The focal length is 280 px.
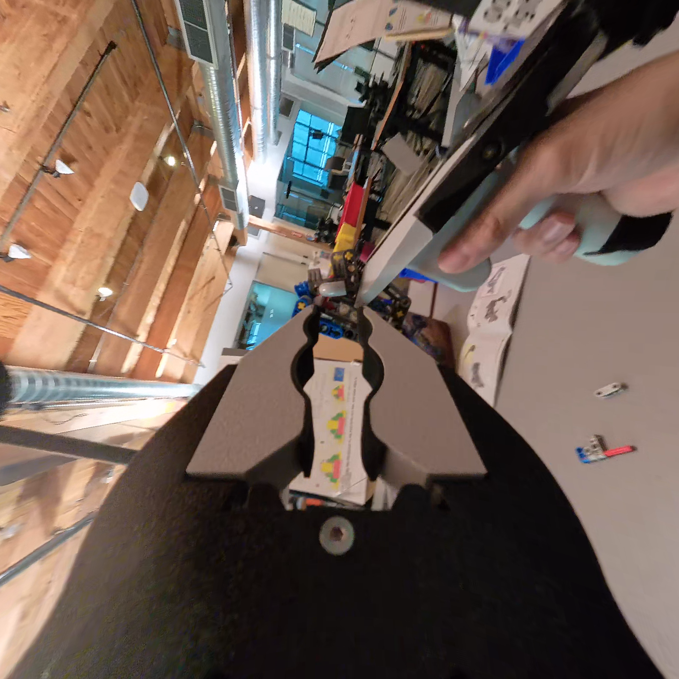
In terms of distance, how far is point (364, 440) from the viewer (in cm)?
7.9

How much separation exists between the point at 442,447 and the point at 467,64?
4.627ft

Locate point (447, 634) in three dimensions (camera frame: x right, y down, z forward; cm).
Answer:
(1.5, 4.1, 4.0)

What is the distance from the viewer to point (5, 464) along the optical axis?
2169 mm

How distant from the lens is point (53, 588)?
13.955 feet

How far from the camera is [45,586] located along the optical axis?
4.091 m

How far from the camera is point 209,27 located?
9.424 feet

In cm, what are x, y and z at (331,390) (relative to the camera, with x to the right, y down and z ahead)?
(-1.8, 11.5, 63.8)

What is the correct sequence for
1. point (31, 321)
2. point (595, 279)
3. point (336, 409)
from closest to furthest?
point (595, 279)
point (336, 409)
point (31, 321)

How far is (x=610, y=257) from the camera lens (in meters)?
0.163

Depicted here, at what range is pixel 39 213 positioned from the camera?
2.571 metres

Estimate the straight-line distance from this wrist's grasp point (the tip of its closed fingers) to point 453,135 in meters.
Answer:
1.126

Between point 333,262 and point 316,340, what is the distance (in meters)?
0.066

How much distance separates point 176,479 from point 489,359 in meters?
0.486

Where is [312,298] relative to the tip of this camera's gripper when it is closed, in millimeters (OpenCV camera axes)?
(-17, -11, 21)

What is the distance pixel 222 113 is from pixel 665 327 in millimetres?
5123

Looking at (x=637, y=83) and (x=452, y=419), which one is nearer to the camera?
(x=452, y=419)

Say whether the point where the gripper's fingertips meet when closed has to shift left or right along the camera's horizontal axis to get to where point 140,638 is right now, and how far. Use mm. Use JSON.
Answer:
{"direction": "left", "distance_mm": 28}

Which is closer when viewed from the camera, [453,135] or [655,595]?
[655,595]

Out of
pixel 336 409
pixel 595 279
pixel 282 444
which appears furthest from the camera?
pixel 336 409

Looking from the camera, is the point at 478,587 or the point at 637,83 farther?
the point at 637,83

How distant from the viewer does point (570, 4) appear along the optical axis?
10.8 centimetres

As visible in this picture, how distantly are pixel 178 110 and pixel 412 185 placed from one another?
3.109m

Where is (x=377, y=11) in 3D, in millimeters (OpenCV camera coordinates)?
(123, -1054, 916)

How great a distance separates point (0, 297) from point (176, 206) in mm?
2736

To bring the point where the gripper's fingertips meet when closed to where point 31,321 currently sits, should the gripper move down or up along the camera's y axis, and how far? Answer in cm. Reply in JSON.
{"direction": "up", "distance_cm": 15.6}

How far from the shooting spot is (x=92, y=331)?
3.676 metres
